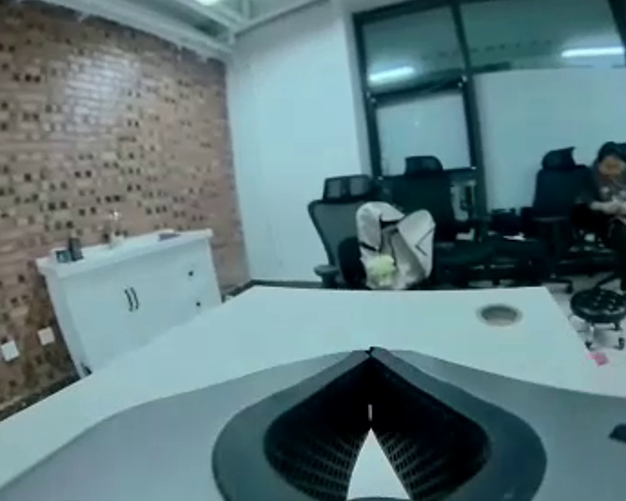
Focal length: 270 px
Relative to the camera, point [332, 40] sits at a depth of 1.8 m.
Along the camera's viewing axis, point [536, 86] is 1.5 m out.
The distance from the camera to point [567, 13] is 1.1 m.
In camera coordinates, point [452, 29] has a depth of 1.6 m.
